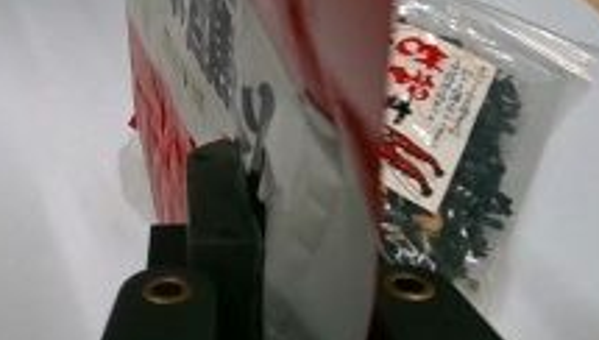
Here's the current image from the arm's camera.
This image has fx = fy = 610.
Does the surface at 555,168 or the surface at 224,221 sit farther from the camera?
surface at 555,168
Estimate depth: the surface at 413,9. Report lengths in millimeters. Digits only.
396
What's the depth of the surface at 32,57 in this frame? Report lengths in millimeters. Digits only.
340
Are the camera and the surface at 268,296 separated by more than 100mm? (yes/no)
No
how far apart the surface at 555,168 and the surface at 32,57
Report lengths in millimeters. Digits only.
309
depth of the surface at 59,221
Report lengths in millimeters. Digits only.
288
